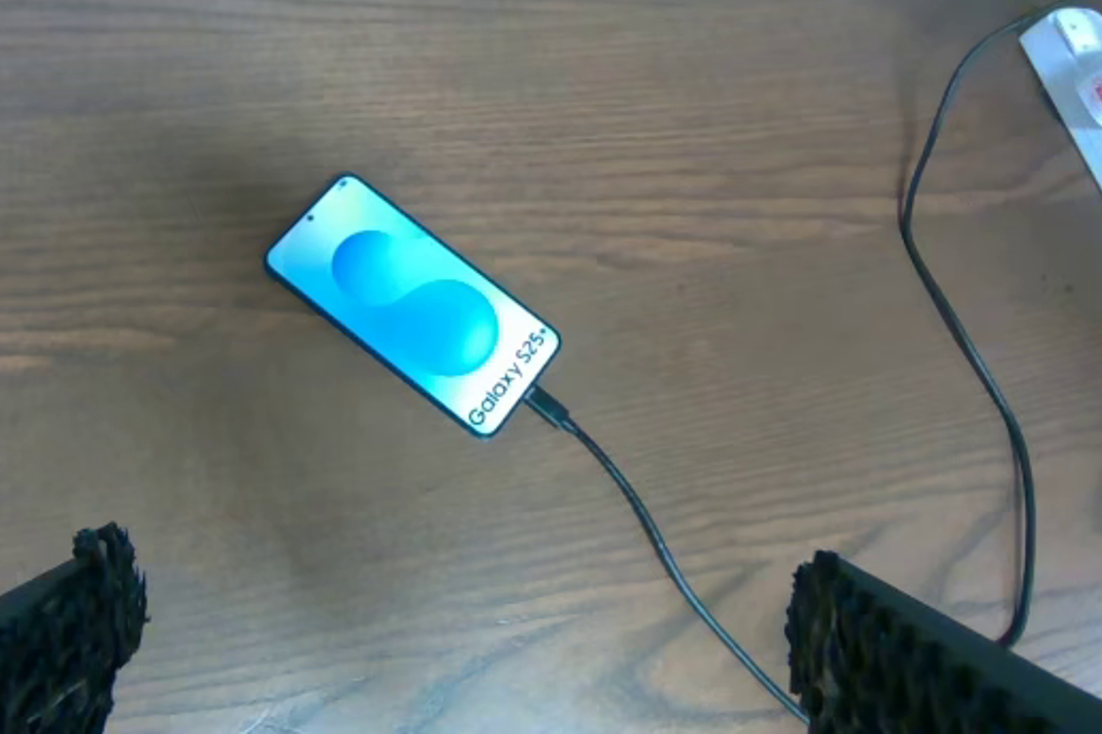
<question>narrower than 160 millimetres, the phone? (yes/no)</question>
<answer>yes</answer>
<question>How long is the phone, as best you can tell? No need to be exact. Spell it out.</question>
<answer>one hundred fifty-five millimetres</answer>
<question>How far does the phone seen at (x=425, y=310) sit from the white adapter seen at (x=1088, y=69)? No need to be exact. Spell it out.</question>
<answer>five hundred thirteen millimetres</answer>
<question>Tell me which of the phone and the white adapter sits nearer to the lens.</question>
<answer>the phone</answer>
